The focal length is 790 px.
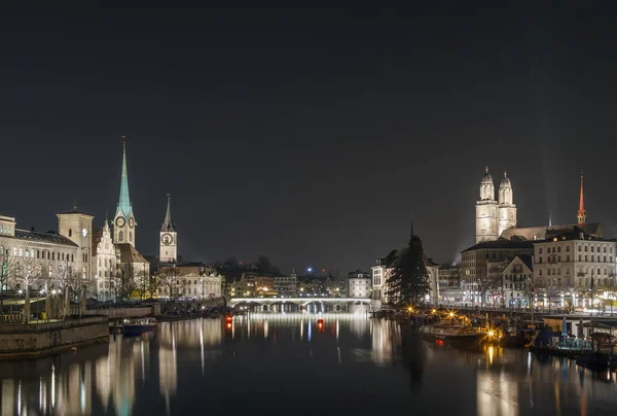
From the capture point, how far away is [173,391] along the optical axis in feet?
181

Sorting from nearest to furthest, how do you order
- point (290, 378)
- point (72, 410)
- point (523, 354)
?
point (72, 410)
point (290, 378)
point (523, 354)

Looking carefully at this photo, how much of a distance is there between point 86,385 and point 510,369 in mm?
33455

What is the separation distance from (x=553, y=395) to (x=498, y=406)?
5261 millimetres

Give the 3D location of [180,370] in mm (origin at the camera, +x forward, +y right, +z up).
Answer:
(65625, -10596, -13404)

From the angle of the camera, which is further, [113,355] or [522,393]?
[113,355]

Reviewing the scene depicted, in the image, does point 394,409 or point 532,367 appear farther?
point 532,367

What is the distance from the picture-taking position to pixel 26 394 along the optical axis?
51656mm

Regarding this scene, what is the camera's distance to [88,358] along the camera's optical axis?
69.8m

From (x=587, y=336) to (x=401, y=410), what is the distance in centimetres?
3473

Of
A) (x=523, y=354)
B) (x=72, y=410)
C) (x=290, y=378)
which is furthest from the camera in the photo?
(x=523, y=354)

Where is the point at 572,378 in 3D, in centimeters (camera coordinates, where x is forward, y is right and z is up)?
(5934, 1974, -1274)

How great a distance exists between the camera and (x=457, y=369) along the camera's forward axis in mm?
66750

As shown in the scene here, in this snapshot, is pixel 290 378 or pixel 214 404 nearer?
pixel 214 404

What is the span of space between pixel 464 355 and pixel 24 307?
140ft

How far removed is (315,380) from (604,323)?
107 feet

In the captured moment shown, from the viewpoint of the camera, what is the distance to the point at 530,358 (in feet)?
232

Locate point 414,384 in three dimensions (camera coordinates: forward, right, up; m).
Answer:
(58.91, 7.91, -13.10)

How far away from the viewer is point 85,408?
48938 mm

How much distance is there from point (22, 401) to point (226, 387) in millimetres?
14301

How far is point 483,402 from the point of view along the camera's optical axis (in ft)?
169

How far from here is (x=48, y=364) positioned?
210 feet

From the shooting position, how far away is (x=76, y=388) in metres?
54.8
